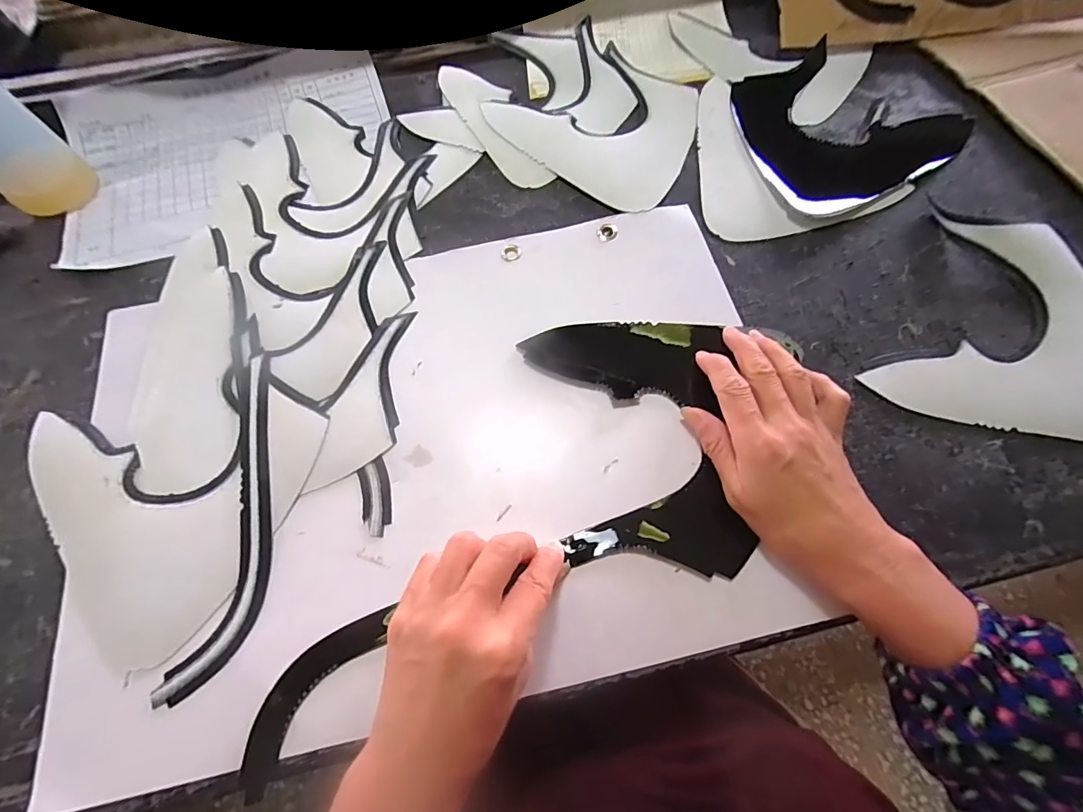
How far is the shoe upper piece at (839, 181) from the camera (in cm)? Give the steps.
Edge pixels: (702, 212), (971, 119)
Physical size ~ 24.6 cm
Size in pixels = sqrt((971 - 702)**2 + (212 - 119)**2) = 285 px
Focal length ~ 460 px
Distance from the camera = focal length * physical size / size in pixels = 460 * 24.6 / 285 = 39.7 cm
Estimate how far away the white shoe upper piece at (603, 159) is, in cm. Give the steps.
Edge pixels: (487, 102), (673, 185)
Physical size ~ 18.7 cm
Size in pixels = sqrt((673 - 487)**2 + (185 - 102)**2) = 204 px
Distance from the camera = focal length * physical size / size in pixels = 460 * 18.7 / 204 = 42.2 cm
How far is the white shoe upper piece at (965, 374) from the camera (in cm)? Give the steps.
Edge pixels: (969, 223), (969, 425)
Physical size ~ 14.0 cm
Size in pixels = 425 - 223 = 202 px
Distance from the camera = focal length * physical size / size in pixels = 460 * 14.0 / 202 = 31.9 cm
